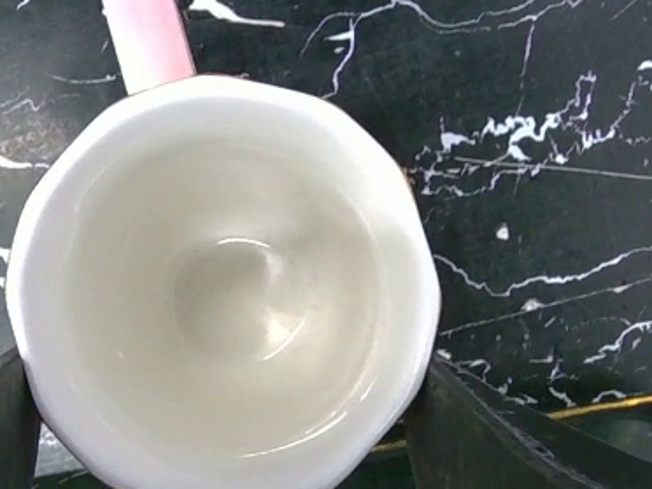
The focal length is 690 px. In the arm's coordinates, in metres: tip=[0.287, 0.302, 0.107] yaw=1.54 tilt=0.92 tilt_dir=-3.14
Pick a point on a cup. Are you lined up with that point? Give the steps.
Cup: pixel (221, 281)
Going straight down, the gripper lands at: (227, 367)
Error right in the image ~ -0.002 m
Error up in the image ~ 0.019 m
Image right, in the arm's axes = (cos(yaw), sin(yaw)) = (cos(1.54), sin(1.54)) = (0.031, 1.000)
Image up, in the arm's axes = (-sin(yaw), cos(yaw)) = (-1.000, 0.031)
Move = error right * image right + error up * image up = -0.002 * (0.031, 1.000) + 0.019 * (-1.000, 0.031) = (-0.019, -0.001) m
New position = tip + move = (0.287, 0.302) + (-0.019, -0.001) = (0.268, 0.301) m
Distance to move = sqrt((-0.019)**2 + (-0.001)**2) = 0.019 m
Lined up (within 0.02 m)? 0.019 < 0.02, so yes
